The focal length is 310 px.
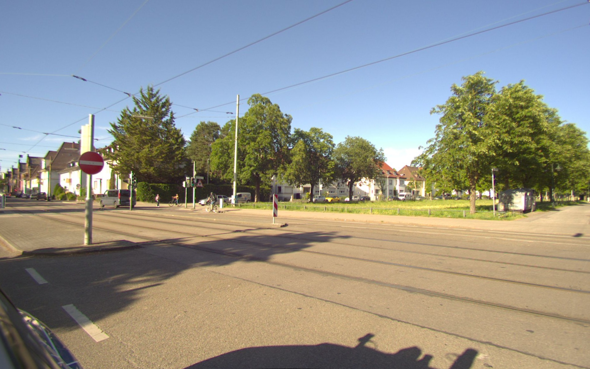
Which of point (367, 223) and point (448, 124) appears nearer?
point (367, 223)

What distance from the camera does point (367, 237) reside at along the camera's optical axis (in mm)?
10199

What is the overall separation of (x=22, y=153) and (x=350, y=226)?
34127 millimetres

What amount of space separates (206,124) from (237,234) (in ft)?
228

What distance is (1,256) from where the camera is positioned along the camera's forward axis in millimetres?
7218

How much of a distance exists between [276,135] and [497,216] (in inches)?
1122

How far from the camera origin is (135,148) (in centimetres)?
4444

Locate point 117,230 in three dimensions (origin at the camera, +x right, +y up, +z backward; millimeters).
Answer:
(-6892, -1823, -12214)

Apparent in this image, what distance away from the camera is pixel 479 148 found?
17213 mm

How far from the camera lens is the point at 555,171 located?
3194 cm

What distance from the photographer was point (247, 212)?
26656mm

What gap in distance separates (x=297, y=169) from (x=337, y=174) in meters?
9.90

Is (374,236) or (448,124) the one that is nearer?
(374,236)

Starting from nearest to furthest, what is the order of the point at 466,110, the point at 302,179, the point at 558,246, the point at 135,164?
the point at 558,246, the point at 466,110, the point at 302,179, the point at 135,164

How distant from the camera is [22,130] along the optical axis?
67.5 ft

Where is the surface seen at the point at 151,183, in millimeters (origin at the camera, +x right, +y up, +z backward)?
(-20933, 9, -46387)

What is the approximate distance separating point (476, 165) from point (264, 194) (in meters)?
42.2

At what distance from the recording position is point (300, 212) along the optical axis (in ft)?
84.1

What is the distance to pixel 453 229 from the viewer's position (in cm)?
1437

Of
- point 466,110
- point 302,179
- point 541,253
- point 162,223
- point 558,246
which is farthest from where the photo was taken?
point 302,179

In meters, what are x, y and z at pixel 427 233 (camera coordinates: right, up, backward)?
(5.29, -1.87, -11.79)

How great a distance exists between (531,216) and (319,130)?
28.5 meters

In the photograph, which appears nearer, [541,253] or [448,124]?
[541,253]
